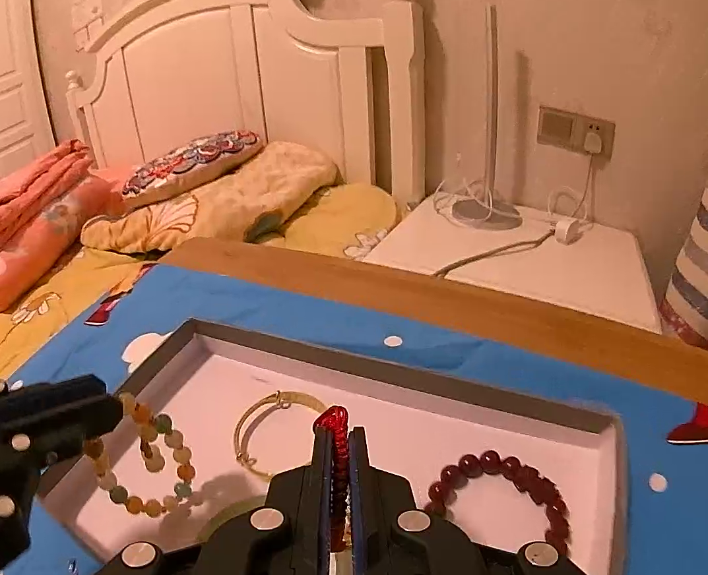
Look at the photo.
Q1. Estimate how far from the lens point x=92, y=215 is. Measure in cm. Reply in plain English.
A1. In camera coordinates, point x=92, y=215 has a depth of 99.3 centimeters.

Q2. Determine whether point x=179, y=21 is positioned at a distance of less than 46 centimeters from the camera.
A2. no

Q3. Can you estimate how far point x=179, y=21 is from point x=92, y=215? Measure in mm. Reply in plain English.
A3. The distance of point x=92, y=215 from point x=179, y=21 is about 661 millimeters.

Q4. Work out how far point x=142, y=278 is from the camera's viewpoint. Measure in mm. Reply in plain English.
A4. Looking through the camera, point x=142, y=278 is about 394 millimeters away.

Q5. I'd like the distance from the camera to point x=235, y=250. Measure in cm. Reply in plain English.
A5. From where the picture was taken, point x=235, y=250 is about 44.2 centimeters away.

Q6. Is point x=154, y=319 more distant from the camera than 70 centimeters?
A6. no

